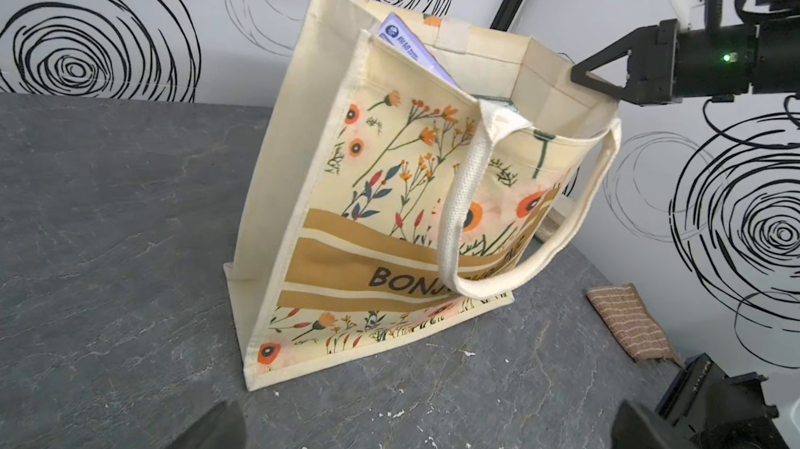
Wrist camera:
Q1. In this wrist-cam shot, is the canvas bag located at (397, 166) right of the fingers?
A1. no

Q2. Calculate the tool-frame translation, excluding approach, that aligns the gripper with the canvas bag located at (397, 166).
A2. 0.023 meters to the left / 0.021 meters down

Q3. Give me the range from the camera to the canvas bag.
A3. approximately 0.274 meters

